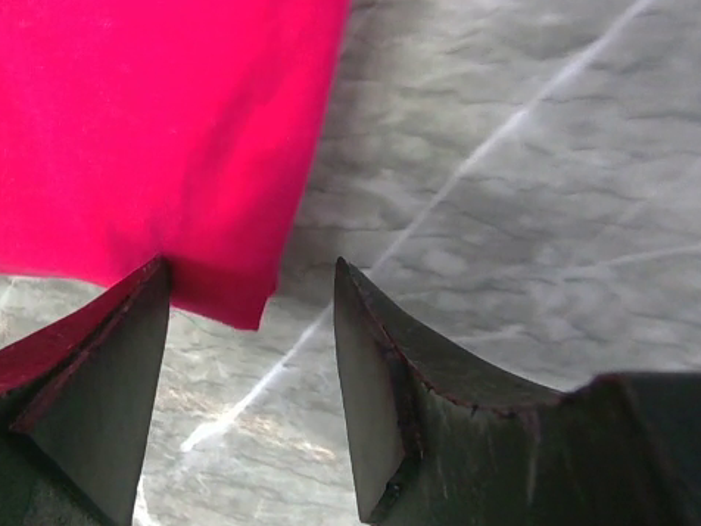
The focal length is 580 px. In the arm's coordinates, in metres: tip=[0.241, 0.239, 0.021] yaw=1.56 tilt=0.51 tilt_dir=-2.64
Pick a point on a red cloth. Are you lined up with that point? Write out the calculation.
Red cloth: pixel (62, 59)
Spot straight below the gripper: (253, 267)
Offset right in the image ≈ -0.047 m
Offset up in the image ≈ 0.054 m
Image right, in the arm's axes = (cos(yaw), sin(yaw)) = (cos(1.56), sin(1.56)) = (0.011, 1.000)
Image up, in the arm's axes = (-sin(yaw), cos(yaw)) = (-1.000, 0.011)
Move = offset right · image right + offset up · image up = -0.047 · (0.011, 1.000) + 0.054 · (-1.000, 0.011) = (-0.055, -0.046) m
New position = tip + move = (0.241, 0.239) + (-0.055, -0.046) = (0.186, 0.193) m
Length of the move = √((-0.055)² + (-0.046)²) = 0.072 m
Lined up (within 0.02 m)? 0.072 ≥ 0.02, so no
